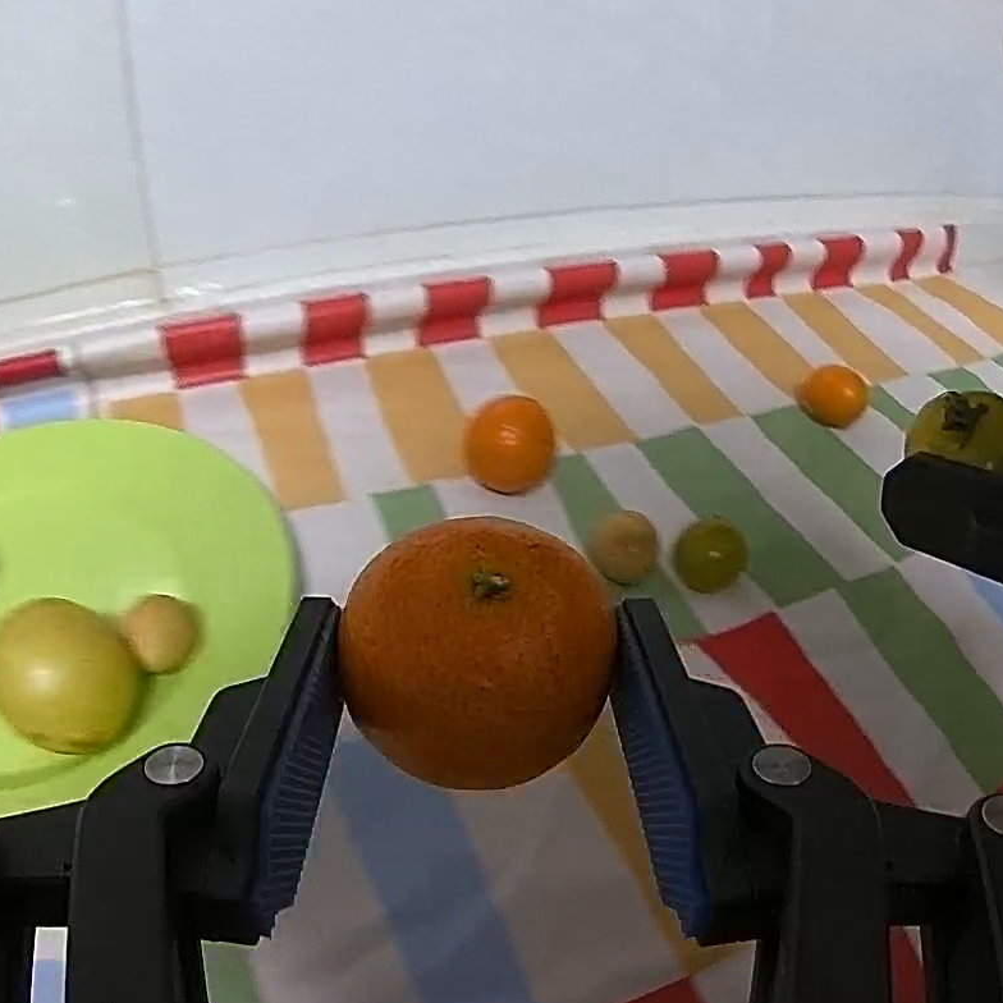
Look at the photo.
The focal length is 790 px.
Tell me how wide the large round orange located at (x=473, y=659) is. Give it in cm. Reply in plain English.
My estimate is 3.8 centimeters.
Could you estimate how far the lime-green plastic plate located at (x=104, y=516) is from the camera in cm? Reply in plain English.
That's 31.0 centimeters.
